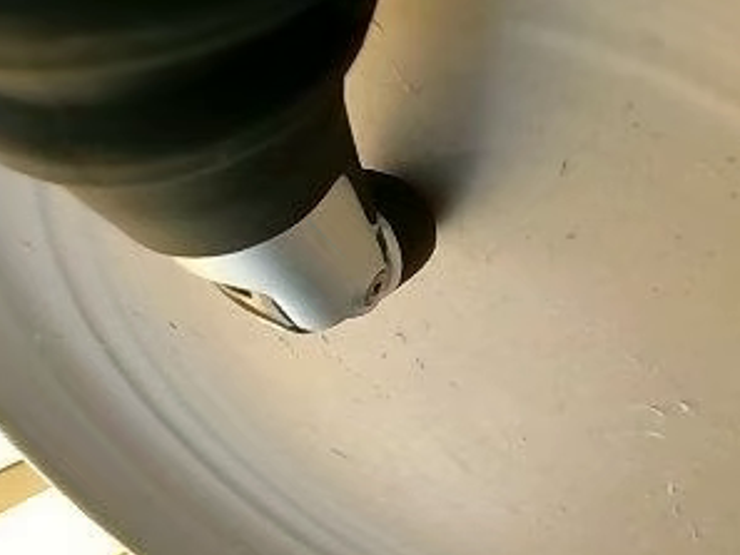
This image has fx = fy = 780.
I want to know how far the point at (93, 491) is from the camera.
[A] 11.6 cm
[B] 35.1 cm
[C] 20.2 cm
[C]
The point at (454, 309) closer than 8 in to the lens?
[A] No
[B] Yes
[B]
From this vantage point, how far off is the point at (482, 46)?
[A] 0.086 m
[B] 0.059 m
[A]
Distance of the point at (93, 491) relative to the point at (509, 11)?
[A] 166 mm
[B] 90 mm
[A]
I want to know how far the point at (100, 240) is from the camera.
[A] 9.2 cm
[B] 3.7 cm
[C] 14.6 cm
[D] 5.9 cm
[C]
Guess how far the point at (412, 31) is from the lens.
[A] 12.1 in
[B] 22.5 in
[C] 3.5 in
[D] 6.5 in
[C]
